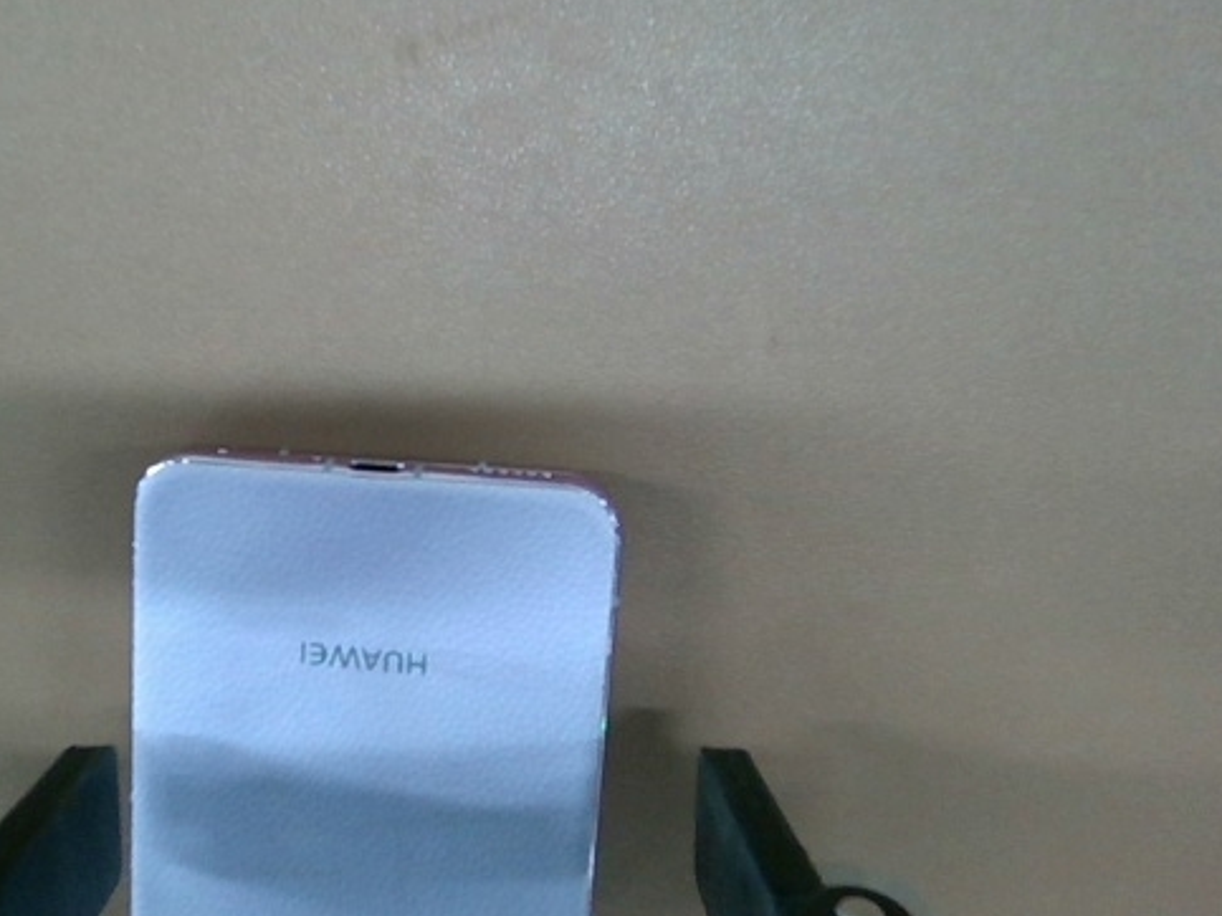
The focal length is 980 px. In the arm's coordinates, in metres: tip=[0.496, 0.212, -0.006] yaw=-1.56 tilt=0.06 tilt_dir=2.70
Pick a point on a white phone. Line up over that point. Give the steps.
White phone: pixel (375, 641)
Where the gripper would land: (409, 771)
Offset right in the picture ~ -0.004 m
Offset up in the picture ~ 0.028 m
Picture right, in the arm's axes = (cos(yaw), sin(yaw)) = (cos(-1.56), sin(-1.56)) = (0.011, -1.000)
Picture up, in the arm's axes = (-sin(yaw), cos(yaw)) = (1.000, 0.011)
Move = offset right * picture right + offset up * picture up = -0.004 * (0.011, -1.000) + 0.028 * (1.000, 0.011) = (0.028, 0.004) m
New position = tip + move = (0.496, 0.212) + (0.028, 0.004) = (0.524, 0.216) m
Distance to move = sqrt(0.028**2 + 0.004**2) = 0.028 m
Lined up to begin with (within 0.02 m)? 0.028 >= 0.02, so no
